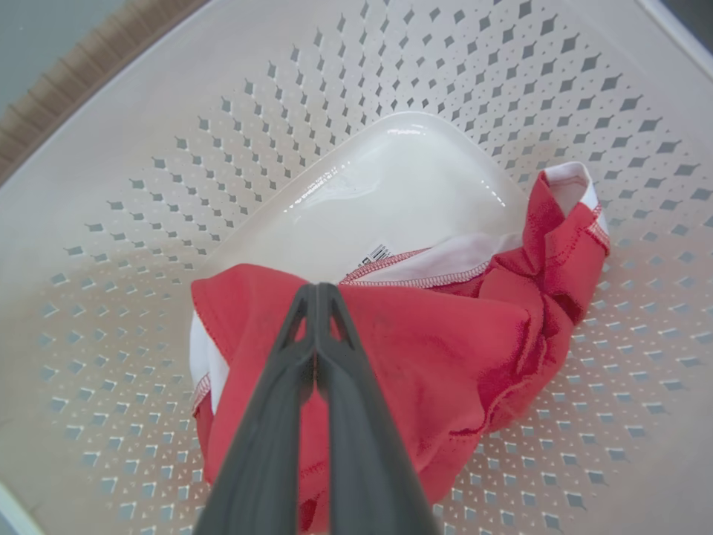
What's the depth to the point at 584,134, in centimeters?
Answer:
Around 21 centimeters
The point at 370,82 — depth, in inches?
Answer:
Around 9 inches
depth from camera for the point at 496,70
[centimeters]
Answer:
Around 21 centimeters
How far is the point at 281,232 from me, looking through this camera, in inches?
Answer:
Around 11 inches
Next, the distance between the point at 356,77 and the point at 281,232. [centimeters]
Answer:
Around 12 centimeters
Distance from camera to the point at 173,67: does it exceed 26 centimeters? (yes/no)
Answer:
No
